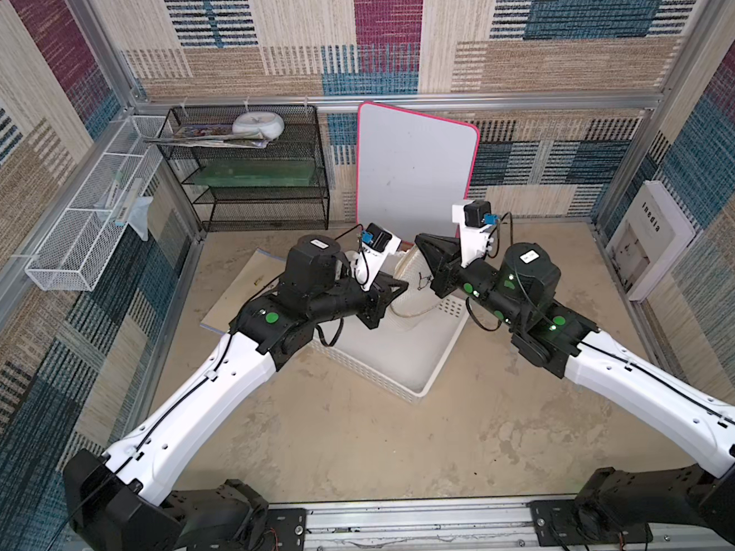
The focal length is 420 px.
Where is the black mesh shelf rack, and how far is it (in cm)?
(240, 171), 100.9 cm
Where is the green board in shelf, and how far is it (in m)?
(213, 173), 1.005 m
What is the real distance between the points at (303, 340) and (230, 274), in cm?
66.8
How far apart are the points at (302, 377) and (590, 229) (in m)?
0.90
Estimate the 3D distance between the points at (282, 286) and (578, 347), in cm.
37.9
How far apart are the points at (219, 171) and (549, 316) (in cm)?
80.0
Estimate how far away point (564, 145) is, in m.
1.08
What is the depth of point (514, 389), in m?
0.93
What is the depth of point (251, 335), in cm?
49.8
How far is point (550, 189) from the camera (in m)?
1.20
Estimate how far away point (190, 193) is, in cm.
116.3
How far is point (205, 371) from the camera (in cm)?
46.7
